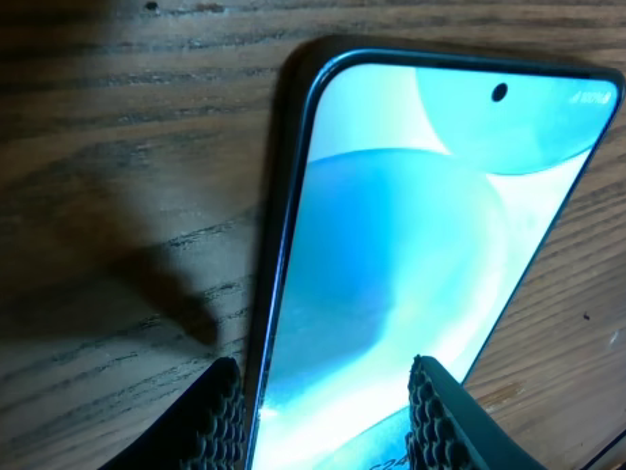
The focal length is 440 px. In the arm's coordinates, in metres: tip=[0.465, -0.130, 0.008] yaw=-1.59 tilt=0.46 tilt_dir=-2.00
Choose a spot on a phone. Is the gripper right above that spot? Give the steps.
Phone: at (435, 141)
Going straight down, the gripper lands at: (298, 361)
Gap right in the image ~ 0.026 m
Gap up in the image ~ 0.050 m
Image right, in the arm's axes = (cos(yaw), sin(yaw)) = (cos(-1.59), sin(-1.59)) = (-0.019, -1.000)
Image up, in the arm's axes = (-sin(yaw), cos(yaw)) = (1.000, -0.019)
Move = gap right * image right + gap up * image up = 0.026 * (-0.019, -1.000) + 0.050 * (1.000, -0.019) = (0.050, -0.027) m
Goal = tip + move = (0.465, -0.130) + (0.050, -0.027) = (0.515, -0.157) m
Distance to move = sqrt(0.050**2 + (-0.027)**2) = 0.057 m
Lined up (within 0.02 m)? 0.057 >= 0.02, so no
